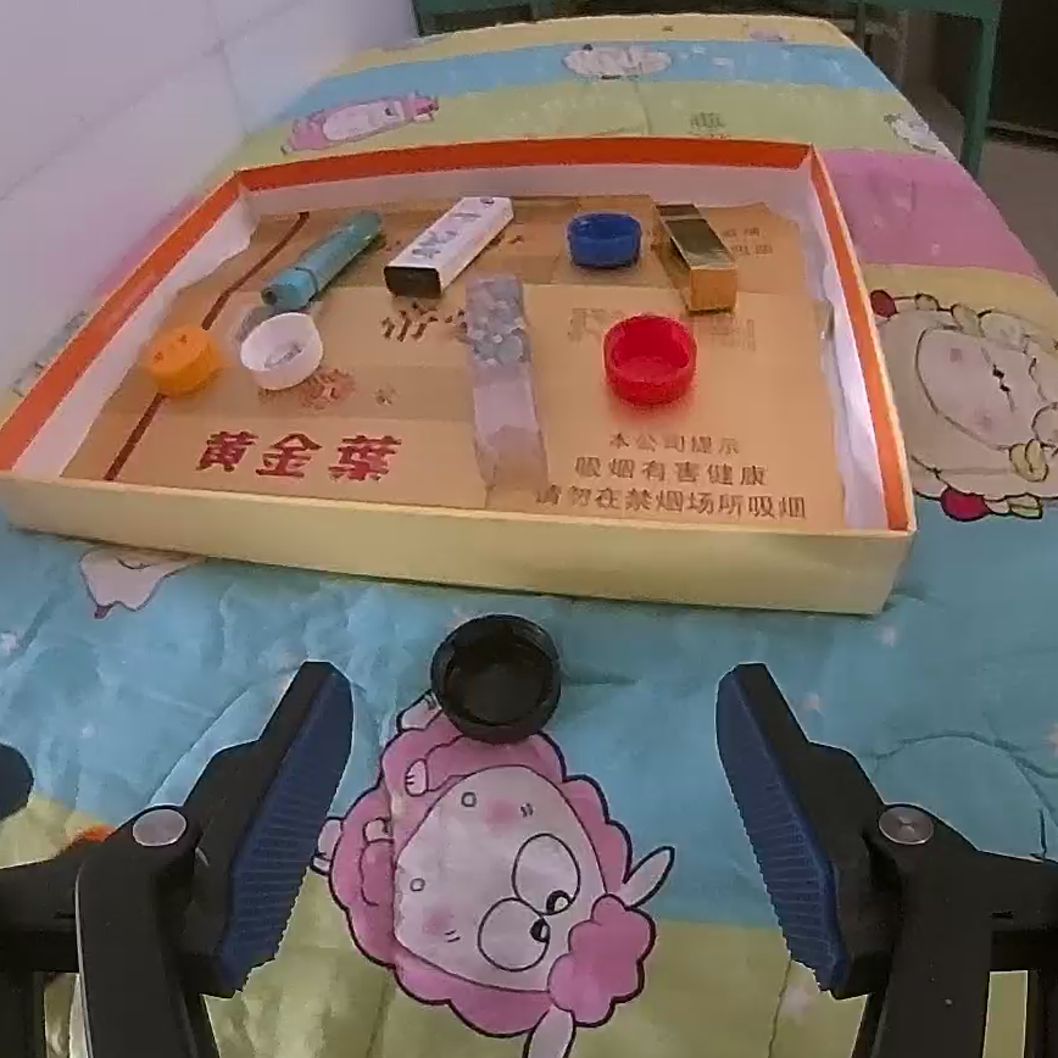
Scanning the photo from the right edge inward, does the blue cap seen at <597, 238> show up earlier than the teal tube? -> yes
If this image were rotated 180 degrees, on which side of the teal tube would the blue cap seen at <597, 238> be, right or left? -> left
